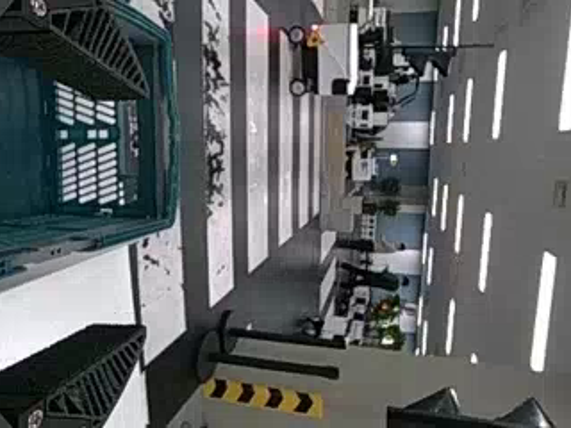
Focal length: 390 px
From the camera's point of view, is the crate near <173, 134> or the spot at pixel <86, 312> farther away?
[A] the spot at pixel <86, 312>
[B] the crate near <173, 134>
[A]
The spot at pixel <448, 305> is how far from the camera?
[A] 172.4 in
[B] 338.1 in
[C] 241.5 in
[B]
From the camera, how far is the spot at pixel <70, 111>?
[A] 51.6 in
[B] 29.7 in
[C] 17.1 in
[C]
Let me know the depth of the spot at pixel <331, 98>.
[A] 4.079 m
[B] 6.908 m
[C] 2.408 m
[B]
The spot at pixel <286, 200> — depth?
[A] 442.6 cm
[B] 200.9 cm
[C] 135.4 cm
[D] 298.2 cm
[A]
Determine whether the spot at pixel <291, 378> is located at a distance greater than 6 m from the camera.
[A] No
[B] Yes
[A]
